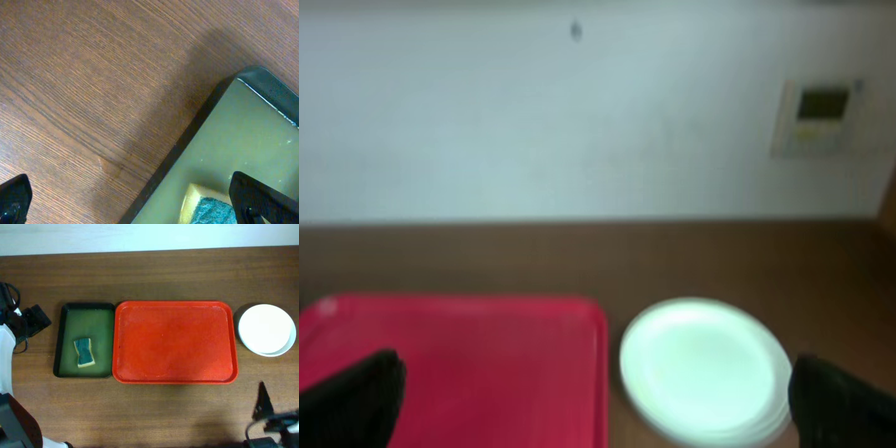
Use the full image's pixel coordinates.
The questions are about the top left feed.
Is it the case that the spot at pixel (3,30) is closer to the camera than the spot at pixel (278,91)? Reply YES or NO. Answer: YES
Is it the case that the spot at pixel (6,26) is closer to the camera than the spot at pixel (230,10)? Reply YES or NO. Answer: YES
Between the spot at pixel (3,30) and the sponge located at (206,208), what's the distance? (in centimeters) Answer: about 28.2 cm
